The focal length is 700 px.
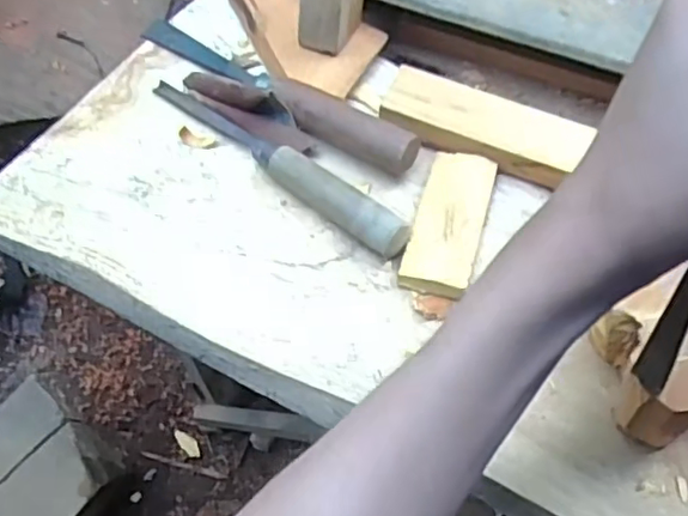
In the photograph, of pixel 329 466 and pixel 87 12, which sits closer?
pixel 329 466

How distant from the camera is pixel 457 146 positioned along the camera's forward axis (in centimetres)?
51.9

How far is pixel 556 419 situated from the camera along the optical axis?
0.440 meters

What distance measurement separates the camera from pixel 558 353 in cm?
24.7

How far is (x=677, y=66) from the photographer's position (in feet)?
0.663

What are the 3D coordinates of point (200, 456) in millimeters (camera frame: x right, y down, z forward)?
(-212, 294, 1044)

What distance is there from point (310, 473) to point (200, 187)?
31.3 cm

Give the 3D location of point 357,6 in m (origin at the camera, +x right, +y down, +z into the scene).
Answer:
(0.011, -0.198, 0.557)

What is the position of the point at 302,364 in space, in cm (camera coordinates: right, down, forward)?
(-2.7, 6.9, 45.7)

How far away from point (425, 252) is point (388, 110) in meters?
0.117

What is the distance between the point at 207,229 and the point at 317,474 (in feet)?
0.947

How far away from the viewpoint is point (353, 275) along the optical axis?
0.490 metres

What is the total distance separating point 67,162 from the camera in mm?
539

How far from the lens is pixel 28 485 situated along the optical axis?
84.0 cm

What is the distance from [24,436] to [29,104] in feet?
1.402

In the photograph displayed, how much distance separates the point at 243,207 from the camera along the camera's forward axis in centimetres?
52.1

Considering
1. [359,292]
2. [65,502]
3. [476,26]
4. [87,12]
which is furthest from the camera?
[87,12]

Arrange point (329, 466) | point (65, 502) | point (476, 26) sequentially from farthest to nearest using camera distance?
point (65, 502)
point (476, 26)
point (329, 466)

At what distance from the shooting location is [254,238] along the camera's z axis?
0.506 metres

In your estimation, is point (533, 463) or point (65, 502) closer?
point (533, 463)

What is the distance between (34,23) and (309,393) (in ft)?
2.600

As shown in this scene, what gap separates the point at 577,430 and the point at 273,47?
1.206ft

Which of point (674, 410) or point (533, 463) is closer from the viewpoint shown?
point (674, 410)
